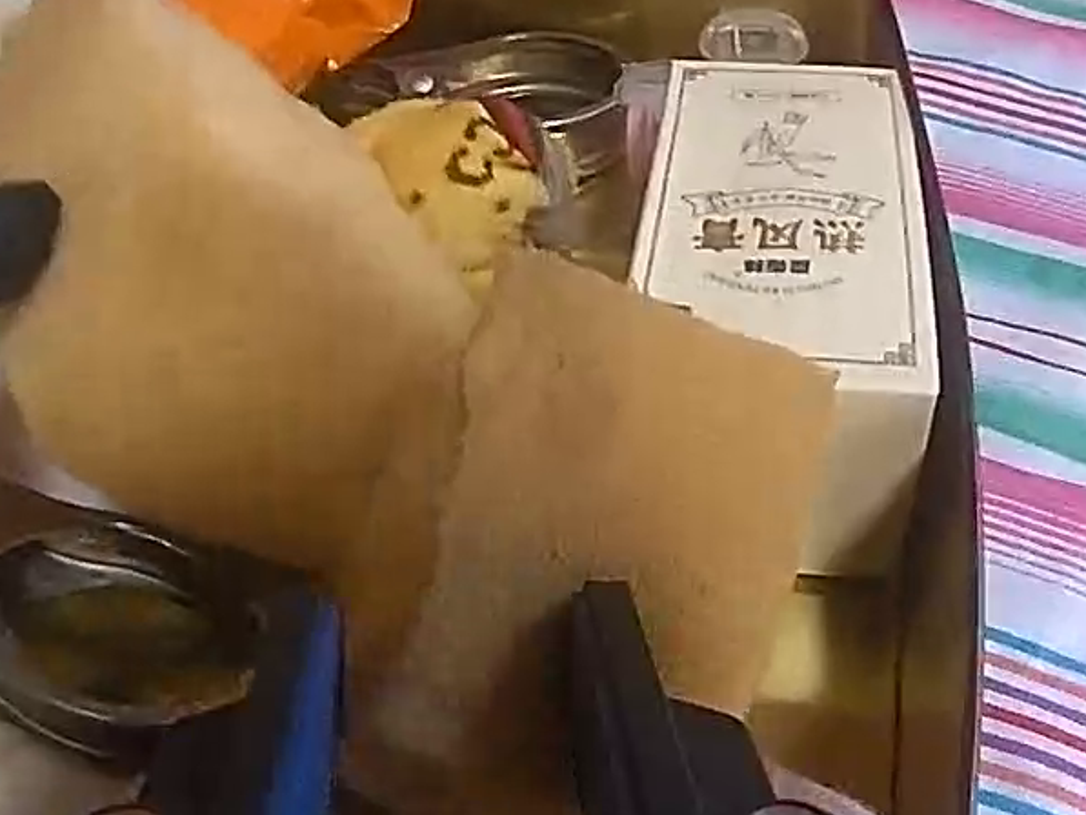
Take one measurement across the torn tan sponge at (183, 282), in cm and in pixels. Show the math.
Actual size ≈ 6.3 cm
Endpoints: (53, 458), (312, 109)
Size in pixels = √((312 - 53)² + (458 - 109)²) = 435 px
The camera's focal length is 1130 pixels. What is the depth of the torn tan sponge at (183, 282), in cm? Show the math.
Depth = focal length · actual size / size in pixels = 1130 · 6.3 / 435 = 16.4 cm
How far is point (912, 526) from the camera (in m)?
0.172
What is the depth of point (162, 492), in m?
0.154
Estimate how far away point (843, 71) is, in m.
0.220
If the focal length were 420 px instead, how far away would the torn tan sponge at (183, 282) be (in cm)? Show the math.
Depth = focal length · actual size / size in pixels = 420 · 6.3 / 435 = 6.1 cm
